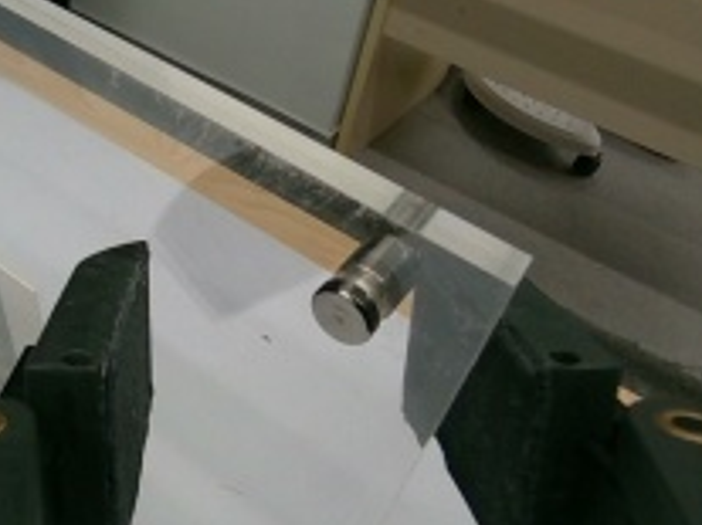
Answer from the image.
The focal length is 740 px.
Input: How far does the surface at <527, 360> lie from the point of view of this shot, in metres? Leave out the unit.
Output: 0.080
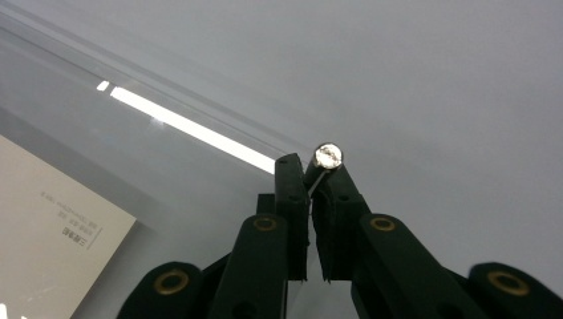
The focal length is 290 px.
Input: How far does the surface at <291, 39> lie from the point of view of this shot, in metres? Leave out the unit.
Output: 0.163
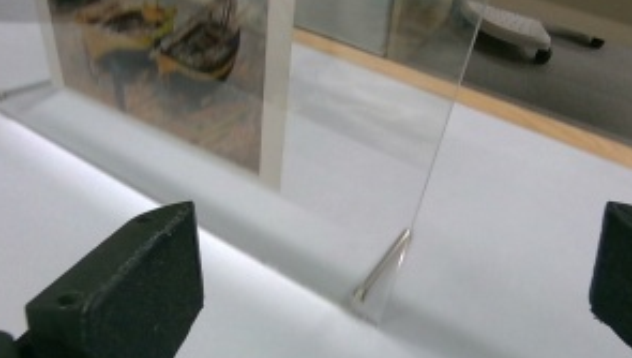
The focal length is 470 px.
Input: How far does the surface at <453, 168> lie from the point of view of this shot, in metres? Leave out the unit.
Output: 0.335
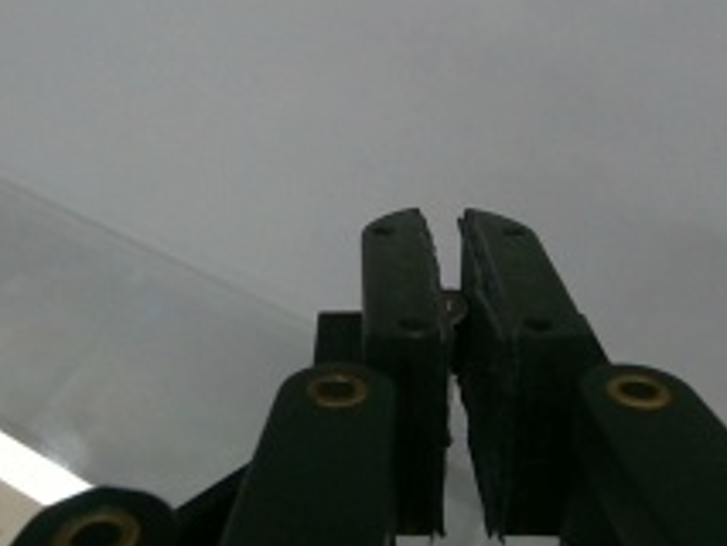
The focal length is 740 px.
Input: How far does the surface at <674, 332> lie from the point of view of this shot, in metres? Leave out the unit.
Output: 0.158
